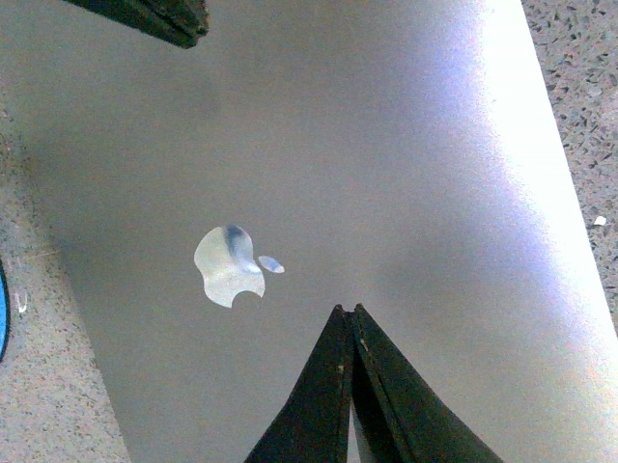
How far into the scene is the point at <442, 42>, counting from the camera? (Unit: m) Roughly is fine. 0.11 meters
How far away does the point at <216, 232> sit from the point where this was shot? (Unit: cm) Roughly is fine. 16 centimeters
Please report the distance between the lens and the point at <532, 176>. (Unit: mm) 114 millimeters
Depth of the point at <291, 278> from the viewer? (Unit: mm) 149 millimeters
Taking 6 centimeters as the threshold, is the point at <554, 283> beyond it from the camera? yes
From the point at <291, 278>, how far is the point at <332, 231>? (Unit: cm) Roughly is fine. 3 centimeters
